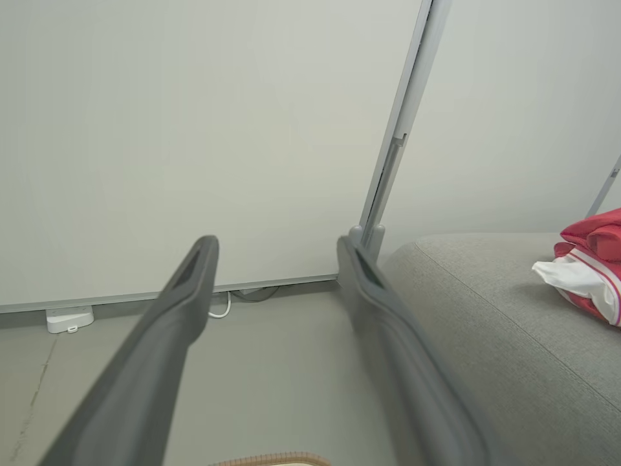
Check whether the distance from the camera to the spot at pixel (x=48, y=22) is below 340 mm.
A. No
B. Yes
A.
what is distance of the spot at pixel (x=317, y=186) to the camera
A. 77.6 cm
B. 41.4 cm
A.
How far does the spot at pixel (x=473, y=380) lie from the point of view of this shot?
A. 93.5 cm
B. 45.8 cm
B.
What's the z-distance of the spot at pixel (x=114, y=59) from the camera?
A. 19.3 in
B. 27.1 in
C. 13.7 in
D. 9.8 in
A.
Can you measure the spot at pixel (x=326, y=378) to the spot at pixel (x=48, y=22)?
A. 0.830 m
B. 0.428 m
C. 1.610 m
A.
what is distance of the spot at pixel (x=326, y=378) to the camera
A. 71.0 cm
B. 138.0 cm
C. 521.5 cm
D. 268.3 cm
A.
